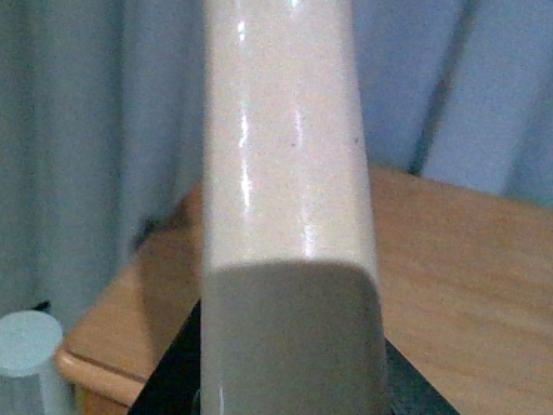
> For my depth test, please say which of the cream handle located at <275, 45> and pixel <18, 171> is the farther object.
pixel <18, 171>
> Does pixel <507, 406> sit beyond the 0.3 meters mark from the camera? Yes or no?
yes
